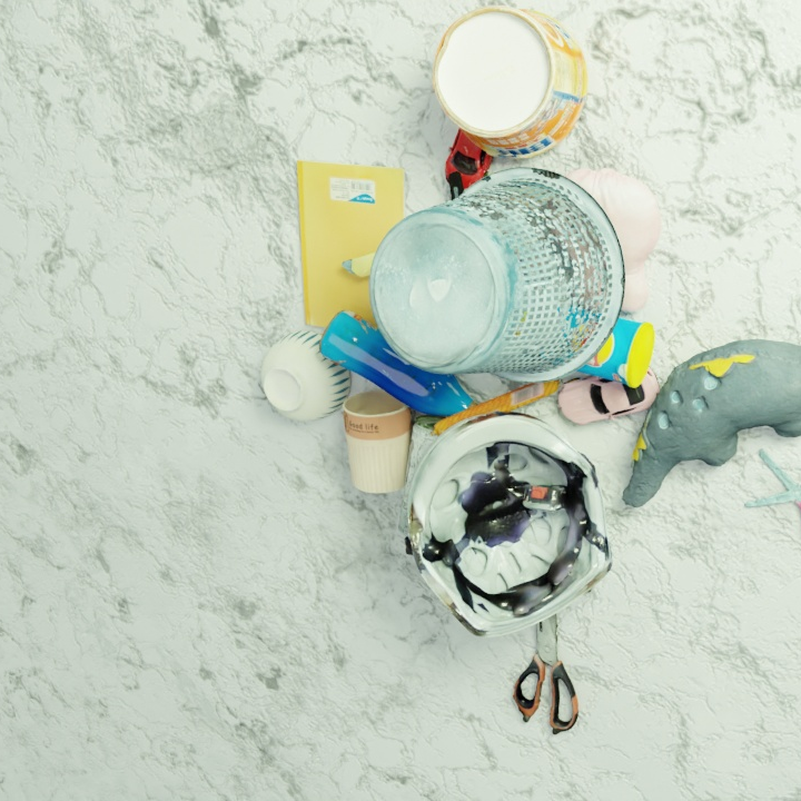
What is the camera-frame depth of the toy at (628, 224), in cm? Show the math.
Opposite edges: (582, 169), (640, 309)
True size parallel to the image plane ≈ 16.0 cm
Size in the image = sqrt((640 - 582)^2 + (309 - 169)^2) = 152 px
Focal length ≈ 1020 px
Distance from the camera = focal length * true size / size in the image = 1020 * 16.0 / 152 = 107.4 cm
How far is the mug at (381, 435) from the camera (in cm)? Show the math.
Opposite edges: (375, 389), (382, 493)
True size parallel to the image plane ≈ 13.0 cm
Size in the image = sqrt((382 - 375)^2 + (493 - 389)^2) = 104 px
Distance from the camera = focal length * true size / size in the image = 1020 * 13.0 / 104 = 127.5 cm
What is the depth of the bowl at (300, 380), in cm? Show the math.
Opposite edges: (277, 341), (327, 415)
True size parallel to the image plane ≈ 11.4 cm
Size in the image = sqrt((327 - 277)^2 + (415 - 341)^2) = 89 px
Distance from the camera = focal length * true size / size in the image = 1020 * 11.4 / 89 = 130.7 cm
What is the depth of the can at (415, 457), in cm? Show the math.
Opposite edges: (420, 414), (405, 513)
True size parallel to the image plane ≈ 12.2 cm
Size in the image = sqrt((420 - 405)^2 + (513 - 414)^2) = 100 px
Distance from the camera = focal length * true size / size in the image = 1020 * 12.2 / 100 = 124.4 cm
